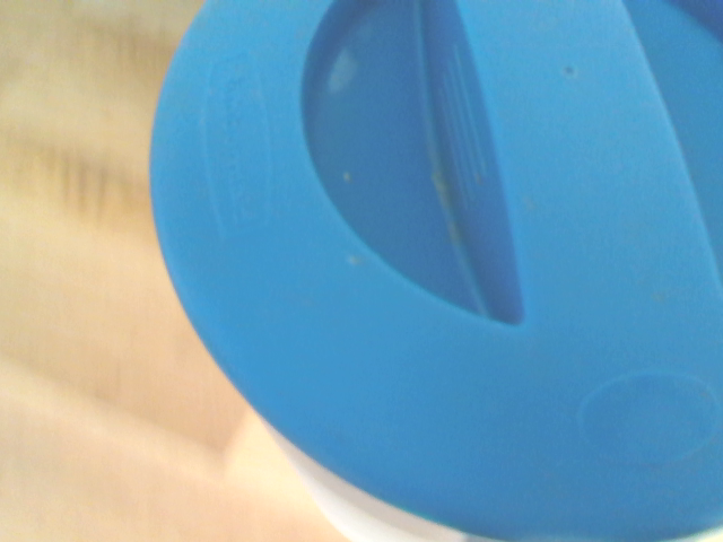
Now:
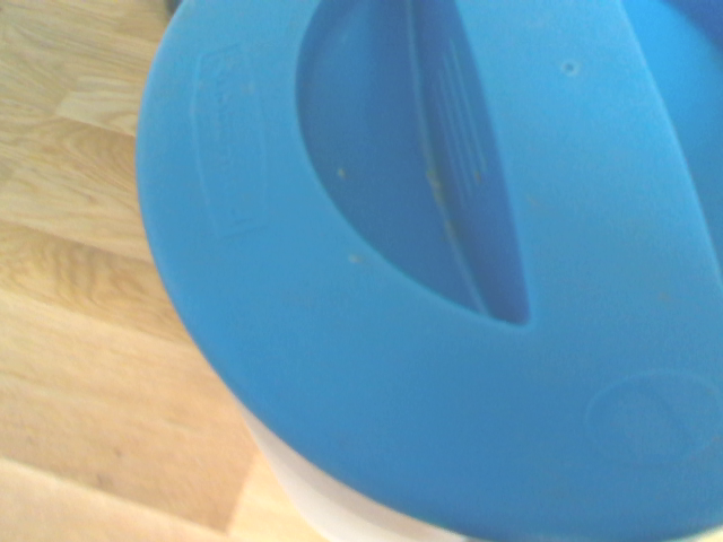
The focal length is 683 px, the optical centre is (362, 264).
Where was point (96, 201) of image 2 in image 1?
[112, 119]
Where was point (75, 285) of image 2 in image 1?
[83, 215]
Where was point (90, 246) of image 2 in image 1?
[103, 172]
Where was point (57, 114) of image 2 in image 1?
[76, 10]
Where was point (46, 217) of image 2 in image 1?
[58, 133]
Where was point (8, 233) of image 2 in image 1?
[16, 148]
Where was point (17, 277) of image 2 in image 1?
[23, 200]
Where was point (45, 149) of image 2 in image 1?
[61, 52]
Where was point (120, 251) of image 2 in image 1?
[134, 180]
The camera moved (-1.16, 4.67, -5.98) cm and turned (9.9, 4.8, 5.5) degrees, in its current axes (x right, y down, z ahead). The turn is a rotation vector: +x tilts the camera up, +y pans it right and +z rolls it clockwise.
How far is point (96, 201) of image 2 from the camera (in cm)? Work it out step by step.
Same point in image 1: (112, 119)
Lens distortion: small
Corrected for the turn = (112, 119) rotated by (-9.9, -4.8, -5.5) degrees = (43, 264)
Parallax in y = 264 − 201 = 63 px
Pixels from centre = 264 − 264 = 0 px
Depth = (focal length × move down − pixels from centre × move ahead) ÷ parallax = (683 × 4.67 − 0 × (-5.98)) ÷ 63 = (3189.61 − 0) ÷ 63 = 3189.61 ÷ 63 = 50.6 cm
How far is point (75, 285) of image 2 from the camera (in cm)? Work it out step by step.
Same point in image 1: (83, 215)
Lens distortion: small
Corrected for the turn = (83, 215) rotated by (-9.9, -4.8, -5.5) degrees = (14, 365)
Parallax in y = 365 − 285 = 80 px
Pixels from centre = 365 − 264 = 101 px
Depth = (focal length × move down − pixels from centre × move ahead) ÷ parallax = (683 × 4.67 − 101 × (-5.98)) ÷ 80 = (3189.61 − (-603.98)) ÷ 80 = 3793.59 ÷ 80 = 47.4 cm
